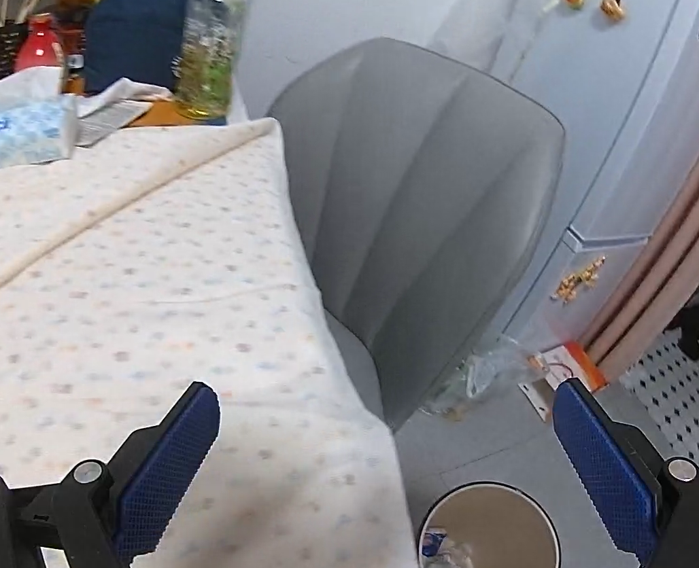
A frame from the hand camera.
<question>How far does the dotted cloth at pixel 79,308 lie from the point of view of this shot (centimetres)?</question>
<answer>About 27.4 cm from the camera.</answer>
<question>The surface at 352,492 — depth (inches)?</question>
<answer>The surface at 352,492 sits about 9.2 in away.</answer>
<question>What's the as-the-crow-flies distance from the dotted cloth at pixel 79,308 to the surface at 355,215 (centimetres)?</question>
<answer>About 46.5 cm apart.</answer>
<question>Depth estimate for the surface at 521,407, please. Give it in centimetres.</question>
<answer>Approximately 122.3 cm.</answer>
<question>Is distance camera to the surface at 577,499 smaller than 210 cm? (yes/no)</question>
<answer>yes</answer>
